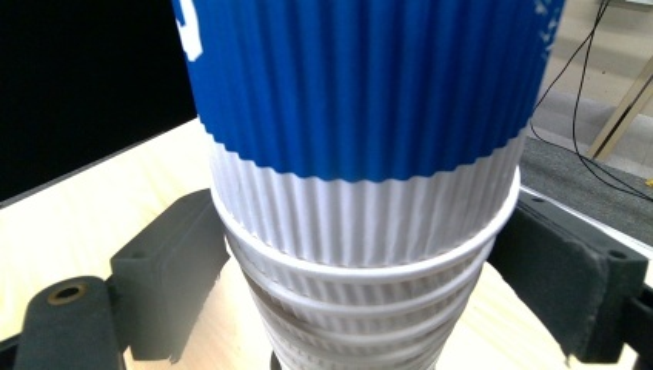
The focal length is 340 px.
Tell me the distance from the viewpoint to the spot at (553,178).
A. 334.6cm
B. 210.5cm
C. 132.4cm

C

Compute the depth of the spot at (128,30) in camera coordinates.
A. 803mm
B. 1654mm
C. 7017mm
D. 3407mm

A

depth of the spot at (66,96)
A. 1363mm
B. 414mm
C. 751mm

C

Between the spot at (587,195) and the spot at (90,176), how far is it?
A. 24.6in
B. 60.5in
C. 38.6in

B

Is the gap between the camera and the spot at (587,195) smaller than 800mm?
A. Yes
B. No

B

